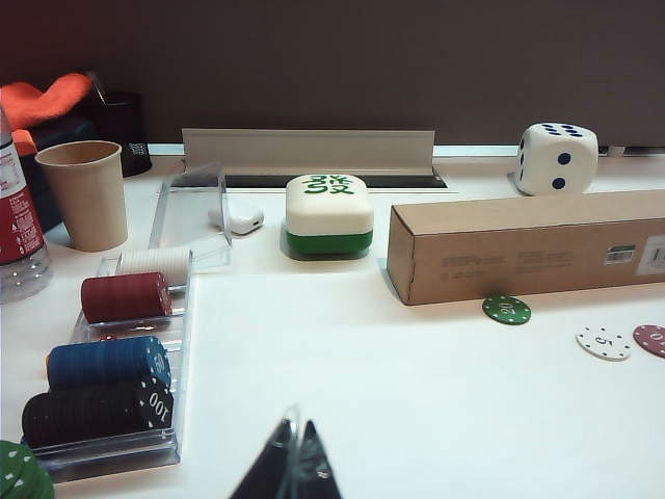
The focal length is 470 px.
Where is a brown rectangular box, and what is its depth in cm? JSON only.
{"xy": [453, 250], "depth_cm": 38.3}
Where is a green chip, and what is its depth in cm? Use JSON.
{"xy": [504, 309], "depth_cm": 39.6}
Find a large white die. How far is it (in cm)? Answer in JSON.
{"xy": [557, 155], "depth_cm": 58.5}
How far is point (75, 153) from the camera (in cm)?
47.1
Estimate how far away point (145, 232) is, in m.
0.51
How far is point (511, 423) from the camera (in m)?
0.29
